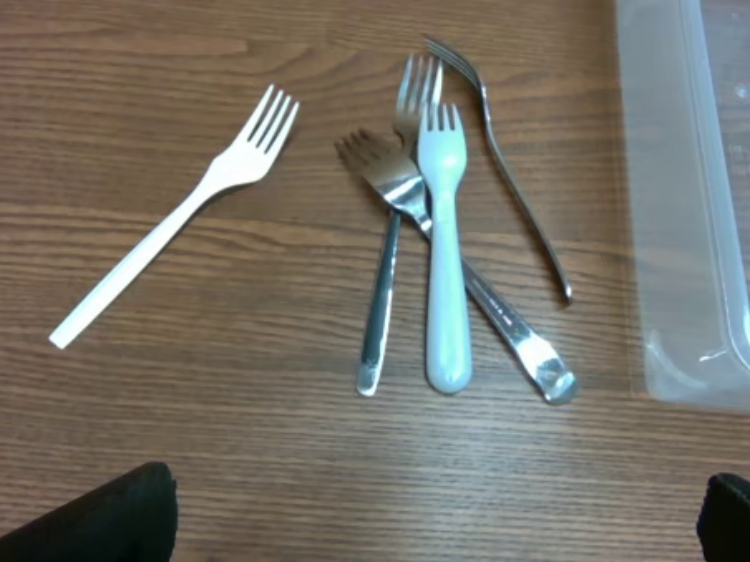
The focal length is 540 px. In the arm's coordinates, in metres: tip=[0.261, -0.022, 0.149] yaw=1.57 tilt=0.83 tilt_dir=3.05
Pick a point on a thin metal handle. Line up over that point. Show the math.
Thin metal handle: pixel (375, 339)
Spot straight below the gripper: (402, 499)
Gap right in the image ≈ -0.015 m
Gap up in the image ≈ 0.075 m
Image right, in the arm's axes = (cos(yaw), sin(yaw)) = (cos(1.57), sin(1.57)) = (0.001, 1.000)
Image up, in the arm's axes = (-sin(yaw), cos(yaw)) = (-1.000, 0.001)
Move = gap right * image right + gap up * image up = -0.015 * (0.001, 1.000) + 0.075 * (-1.000, 0.001) = (-0.075, -0.015) m
New position = tip + move = (0.261, -0.022) + (-0.075, -0.015) = (0.186, -0.037) m
Distance to move = sqrt((-0.075)^2 + (-0.015)^2) = 0.076 m
Lined up already (within 0.02 m)? 0.076 >= 0.02, so no
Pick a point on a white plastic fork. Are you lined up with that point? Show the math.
White plastic fork: pixel (442, 138)
Spot straight below the gripper: (402, 499)
Gap right in the image ≈ 0.015 m
Gap up in the image ≈ 0.180 m
Image right, in the arm's axes = (cos(yaw), sin(yaw)) = (cos(1.57), sin(1.57)) = (0.001, 1.000)
Image up, in the arm's axes = (-sin(yaw), cos(yaw)) = (-1.000, 0.001)
Move = gap right * image right + gap up * image up = 0.015 * (0.001, 1.000) + 0.180 * (-1.000, 0.001) = (-0.180, 0.015) m
New position = tip + move = (0.261, -0.022) + (-0.180, 0.015) = (0.081, -0.007) m
Distance to move = sqrt((-0.180)^2 + 0.015^2) = 0.181 m
Lined up (within 0.02 m)? 0.181 >= 0.02, so no
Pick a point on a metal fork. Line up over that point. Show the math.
Metal fork: pixel (442, 50)
Spot straight below the gripper: (402, 499)
Gap right in the image ≈ 0.017 m
Gap up in the image ≈ 0.261 m
Image right, in the arm's axes = (cos(yaw), sin(yaw)) = (cos(1.57), sin(1.57)) = (0.001, 1.000)
Image up, in the arm's axes = (-sin(yaw), cos(yaw)) = (-1.000, 0.001)
Move = gap right * image right + gap up * image up = 0.017 * (0.001, 1.000) + 0.261 * (-1.000, 0.001) = (-0.261, 0.017) m
New position = tip + move = (0.261, -0.022) + (-0.261, 0.017) = (0.000, -0.005) m
Distance to move = sqrt((-0.261)^2 + 0.017^2) = 0.262 m
Lined up already (within 0.02 m)? 0.262 >= 0.02, so no
